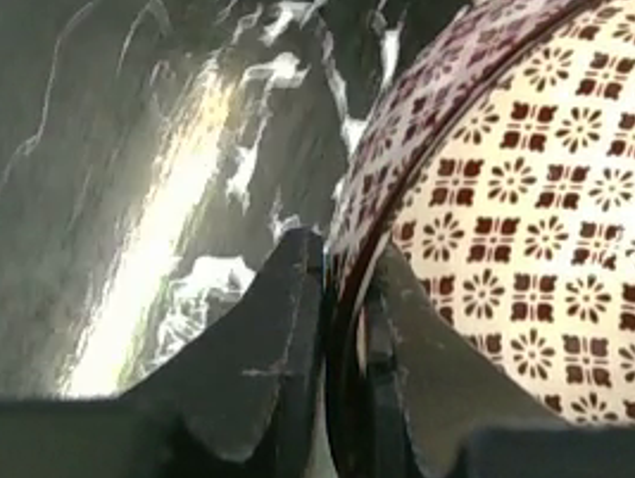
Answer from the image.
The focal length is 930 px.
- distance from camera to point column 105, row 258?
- 0.345 m
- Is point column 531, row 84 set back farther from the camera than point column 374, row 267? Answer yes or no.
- yes
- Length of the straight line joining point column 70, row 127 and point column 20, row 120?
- 0.019 m
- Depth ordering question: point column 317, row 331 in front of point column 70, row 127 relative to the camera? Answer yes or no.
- yes
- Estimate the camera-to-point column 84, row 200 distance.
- 0.342 m
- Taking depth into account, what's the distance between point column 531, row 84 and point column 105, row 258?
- 0.218 m
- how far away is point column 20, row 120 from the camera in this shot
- 0.339 m
